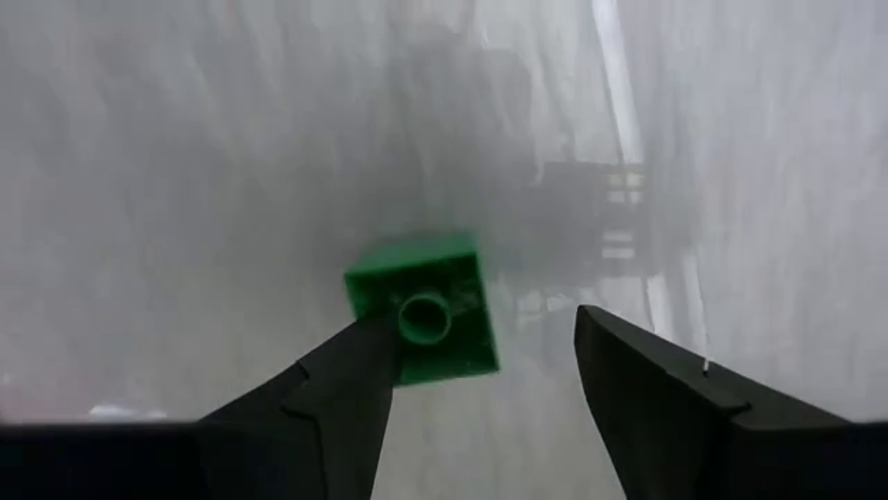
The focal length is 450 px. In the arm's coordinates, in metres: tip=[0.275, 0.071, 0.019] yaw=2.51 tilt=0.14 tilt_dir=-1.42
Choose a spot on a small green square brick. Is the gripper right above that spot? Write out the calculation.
Small green square brick: at (414, 278)
Spot straight below the gripper: (488, 321)
Error right in the image ≈ -0.018 m
Error up in the image ≈ 0.011 m
Image right, in the arm's axes = (cos(yaw), sin(yaw)) = (cos(2.51), sin(2.51)) = (-0.807, 0.590)
Image up, in the arm's axes = (-sin(yaw), cos(yaw)) = (-0.590, -0.807)
Move = error right × image right + error up × image up = -0.018 × (-0.807, 0.590) + 0.011 × (-0.590, -0.807) = (0.008, -0.019) m
Goal = tip + move = (0.275, 0.071) + (0.008, -0.019) = (0.283, 0.052) m
Distance to move = √(0.008² + (-0.019)²) = 0.021 m
Lined up (within 0.02 m)? 0.021 ≥ 0.02, so no
